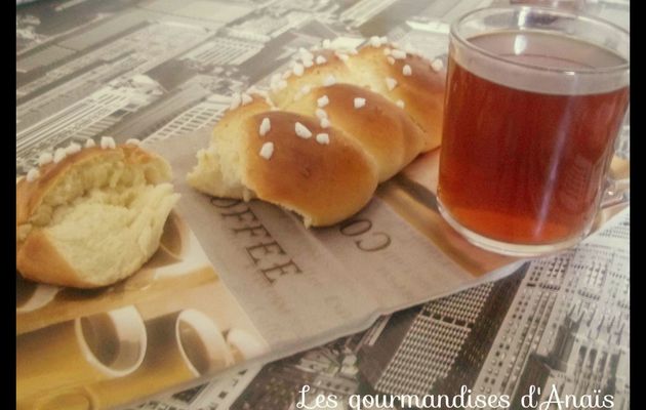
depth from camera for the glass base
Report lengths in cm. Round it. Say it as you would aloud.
Forty-three centimetres

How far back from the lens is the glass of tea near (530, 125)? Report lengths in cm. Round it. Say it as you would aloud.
Forty centimetres

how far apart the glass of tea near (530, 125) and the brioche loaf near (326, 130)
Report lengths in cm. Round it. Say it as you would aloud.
Ten centimetres

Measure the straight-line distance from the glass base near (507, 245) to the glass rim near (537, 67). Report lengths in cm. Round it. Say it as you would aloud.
Eight centimetres

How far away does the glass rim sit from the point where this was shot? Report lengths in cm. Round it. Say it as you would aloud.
Thirty-nine centimetres

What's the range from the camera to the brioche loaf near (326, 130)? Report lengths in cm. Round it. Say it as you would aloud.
Forty-five centimetres

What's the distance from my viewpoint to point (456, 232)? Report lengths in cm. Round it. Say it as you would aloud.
Forty-four centimetres

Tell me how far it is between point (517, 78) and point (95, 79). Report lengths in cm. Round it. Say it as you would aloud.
Thirty centimetres

